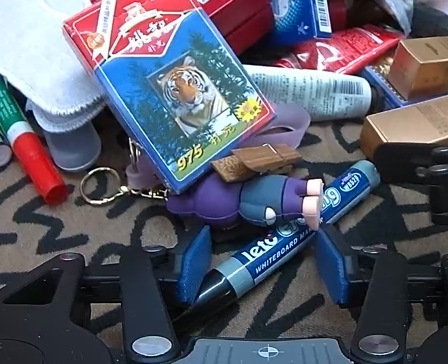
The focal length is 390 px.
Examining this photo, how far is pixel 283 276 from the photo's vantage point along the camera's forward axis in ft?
0.532

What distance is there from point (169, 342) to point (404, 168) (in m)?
0.148

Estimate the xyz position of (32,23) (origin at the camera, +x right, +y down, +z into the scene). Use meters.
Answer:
(-0.128, -0.098, 0.213)

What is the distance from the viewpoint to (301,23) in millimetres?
210

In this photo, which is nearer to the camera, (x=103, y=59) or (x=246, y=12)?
(x=103, y=59)

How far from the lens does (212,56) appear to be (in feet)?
0.533

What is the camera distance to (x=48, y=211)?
173mm

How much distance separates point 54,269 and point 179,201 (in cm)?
7.5

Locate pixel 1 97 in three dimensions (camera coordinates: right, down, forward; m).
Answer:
(-0.132, -0.045, 0.195)

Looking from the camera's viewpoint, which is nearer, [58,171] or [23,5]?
[58,171]

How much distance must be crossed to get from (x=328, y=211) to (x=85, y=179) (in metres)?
0.118

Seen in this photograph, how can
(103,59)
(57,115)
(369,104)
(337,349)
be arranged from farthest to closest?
1. (369,104)
2. (57,115)
3. (103,59)
4. (337,349)

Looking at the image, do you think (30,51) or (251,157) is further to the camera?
(30,51)

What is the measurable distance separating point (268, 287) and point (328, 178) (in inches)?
2.85

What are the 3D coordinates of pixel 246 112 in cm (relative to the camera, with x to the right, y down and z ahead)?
(1.0, -3.0, 16.4)

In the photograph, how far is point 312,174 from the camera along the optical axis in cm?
20.1

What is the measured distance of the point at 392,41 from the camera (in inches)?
9.39

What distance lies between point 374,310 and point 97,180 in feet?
0.493

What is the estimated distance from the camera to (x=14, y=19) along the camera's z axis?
0.224 meters

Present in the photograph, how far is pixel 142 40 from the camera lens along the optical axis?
153 millimetres

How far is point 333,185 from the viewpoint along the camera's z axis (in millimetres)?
180

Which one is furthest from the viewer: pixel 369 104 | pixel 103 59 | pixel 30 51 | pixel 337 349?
pixel 369 104

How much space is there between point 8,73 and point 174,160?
0.413 feet
